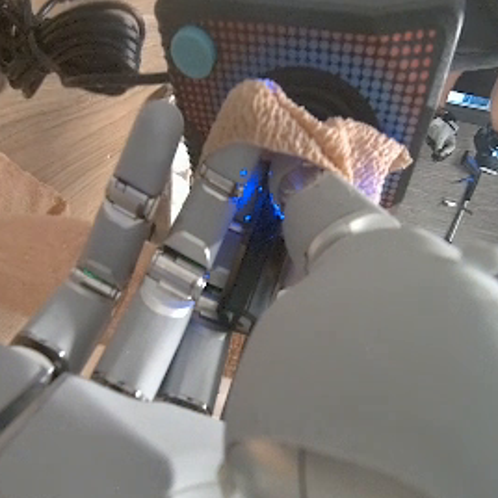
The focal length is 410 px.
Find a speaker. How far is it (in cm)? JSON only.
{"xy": [368, 64], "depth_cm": 12.1}
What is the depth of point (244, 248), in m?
0.130
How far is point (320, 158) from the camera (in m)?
0.106
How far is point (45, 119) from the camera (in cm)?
37.7
